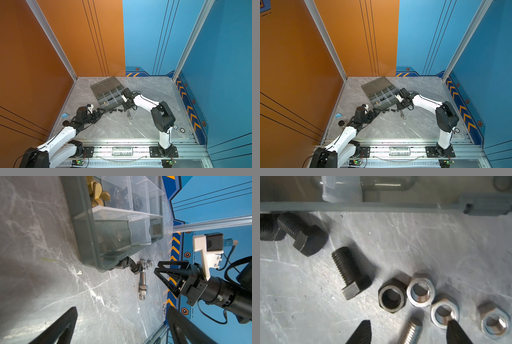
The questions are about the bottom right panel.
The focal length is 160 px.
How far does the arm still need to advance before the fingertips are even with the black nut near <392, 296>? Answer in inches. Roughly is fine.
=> 2 inches
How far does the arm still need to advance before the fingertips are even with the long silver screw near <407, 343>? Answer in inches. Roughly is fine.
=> 1 inch
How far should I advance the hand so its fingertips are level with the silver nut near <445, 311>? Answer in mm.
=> 38 millimetres
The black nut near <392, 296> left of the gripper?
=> yes
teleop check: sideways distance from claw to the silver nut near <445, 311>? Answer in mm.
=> 34 millimetres right
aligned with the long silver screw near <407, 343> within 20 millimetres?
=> no
